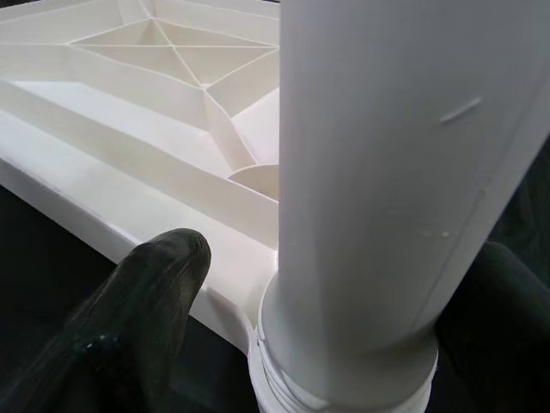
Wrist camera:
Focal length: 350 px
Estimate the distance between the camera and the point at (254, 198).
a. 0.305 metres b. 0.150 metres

b

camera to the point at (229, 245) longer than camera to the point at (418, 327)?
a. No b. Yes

b

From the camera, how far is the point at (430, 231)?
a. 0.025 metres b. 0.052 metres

b

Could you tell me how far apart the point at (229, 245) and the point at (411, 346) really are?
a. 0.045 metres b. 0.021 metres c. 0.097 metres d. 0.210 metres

c

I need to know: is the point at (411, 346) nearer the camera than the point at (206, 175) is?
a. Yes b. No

a

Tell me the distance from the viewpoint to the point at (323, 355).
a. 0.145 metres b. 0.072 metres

b

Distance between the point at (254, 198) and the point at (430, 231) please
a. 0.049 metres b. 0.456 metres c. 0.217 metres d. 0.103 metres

d

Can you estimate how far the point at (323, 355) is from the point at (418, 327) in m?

0.020 metres

